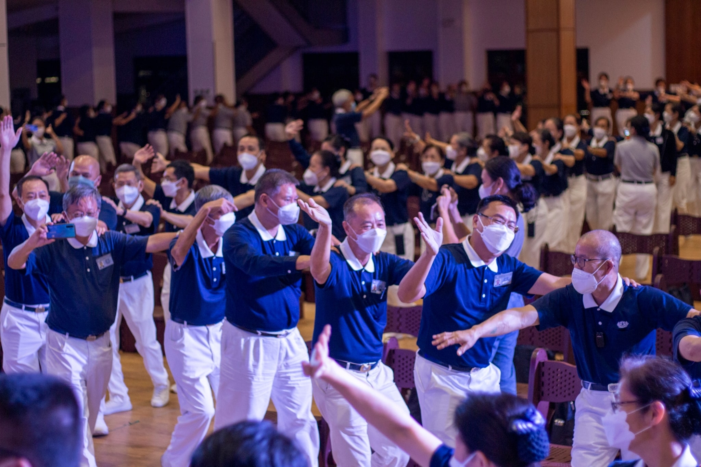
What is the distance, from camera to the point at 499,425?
2146 mm

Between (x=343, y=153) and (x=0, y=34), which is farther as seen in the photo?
(x=0, y=34)

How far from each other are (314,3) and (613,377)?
22656mm

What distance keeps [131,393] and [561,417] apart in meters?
3.33

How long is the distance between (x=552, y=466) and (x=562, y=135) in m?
8.13

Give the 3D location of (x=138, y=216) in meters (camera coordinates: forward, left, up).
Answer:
(6.04, 1.57, 0.12)

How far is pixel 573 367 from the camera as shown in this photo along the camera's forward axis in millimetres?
4504

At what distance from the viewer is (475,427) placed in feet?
7.17

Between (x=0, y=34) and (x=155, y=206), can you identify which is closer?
(x=155, y=206)

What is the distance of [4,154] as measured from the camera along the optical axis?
489 cm

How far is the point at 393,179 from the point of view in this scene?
7871mm

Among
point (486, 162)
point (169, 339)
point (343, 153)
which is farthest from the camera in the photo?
point (343, 153)

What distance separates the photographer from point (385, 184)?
7.79 meters

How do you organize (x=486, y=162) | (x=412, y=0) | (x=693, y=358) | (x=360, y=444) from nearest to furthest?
(x=693, y=358) < (x=360, y=444) < (x=486, y=162) < (x=412, y=0)

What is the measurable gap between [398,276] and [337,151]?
372cm

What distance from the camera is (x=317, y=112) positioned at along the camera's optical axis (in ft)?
61.7

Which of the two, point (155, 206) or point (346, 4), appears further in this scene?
point (346, 4)

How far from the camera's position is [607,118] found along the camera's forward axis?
10516mm

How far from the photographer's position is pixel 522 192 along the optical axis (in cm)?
559

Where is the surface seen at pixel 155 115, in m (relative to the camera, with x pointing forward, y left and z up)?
(16.66, 3.98, 2.41)

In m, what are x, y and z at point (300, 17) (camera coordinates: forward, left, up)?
(24.34, 1.48, 6.42)

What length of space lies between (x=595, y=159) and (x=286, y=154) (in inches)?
235

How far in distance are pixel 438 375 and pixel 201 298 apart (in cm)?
165
